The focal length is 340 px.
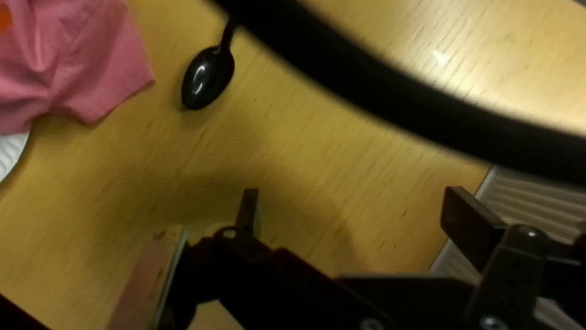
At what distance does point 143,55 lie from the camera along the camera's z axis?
28.2cm

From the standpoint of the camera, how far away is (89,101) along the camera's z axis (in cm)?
27.3

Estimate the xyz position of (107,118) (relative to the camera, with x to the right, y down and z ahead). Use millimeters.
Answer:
(-159, -41, 288)

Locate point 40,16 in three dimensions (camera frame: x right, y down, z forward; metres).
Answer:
(-0.178, -0.105, 0.237)

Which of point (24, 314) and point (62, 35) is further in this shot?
point (24, 314)

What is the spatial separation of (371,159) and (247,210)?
0.158m

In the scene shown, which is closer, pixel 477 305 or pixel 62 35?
pixel 477 305

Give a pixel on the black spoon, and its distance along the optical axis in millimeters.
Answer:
(210, 68), 265 millimeters

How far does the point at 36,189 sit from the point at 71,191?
0.032 meters

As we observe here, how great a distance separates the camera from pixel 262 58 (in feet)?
0.905

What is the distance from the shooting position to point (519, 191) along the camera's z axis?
8.45 inches

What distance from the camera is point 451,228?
152mm

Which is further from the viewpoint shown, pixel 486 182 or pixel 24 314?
pixel 24 314

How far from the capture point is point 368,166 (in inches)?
10.63

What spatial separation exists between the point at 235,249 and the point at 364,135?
0.189m

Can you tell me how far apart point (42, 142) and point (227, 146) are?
6.50 inches

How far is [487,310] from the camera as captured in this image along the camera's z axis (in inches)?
2.89

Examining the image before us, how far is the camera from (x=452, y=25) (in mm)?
260
